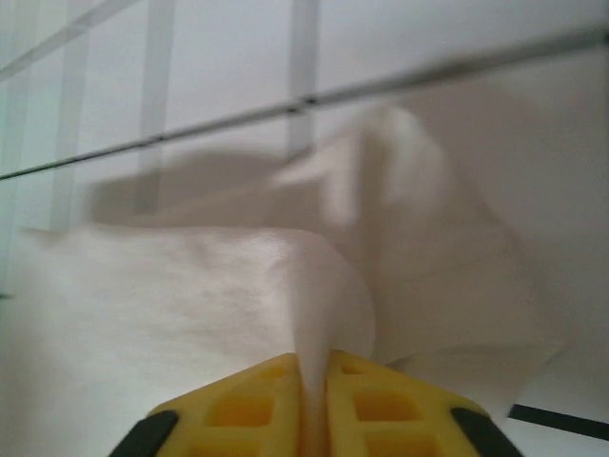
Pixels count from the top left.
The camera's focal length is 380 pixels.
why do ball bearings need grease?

Grease cuts friction and wear between the balls and races and helps keep out moisture and dirt.

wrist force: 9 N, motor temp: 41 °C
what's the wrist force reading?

9 N

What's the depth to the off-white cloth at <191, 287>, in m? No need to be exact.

~0.16 metres

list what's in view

yellow gripper fingers, off-white cloth, pale surface with dark and grey lines

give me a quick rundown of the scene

Two yellow fingers with dark outer edges are pinching a thin, off-white piece of fabric. It's bunched up between the fingertips and spreads out in folds over a pale surface crossed by dark and grey lines. The image is a bit blurry and dim.

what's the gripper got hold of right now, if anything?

a pale, thin cloth

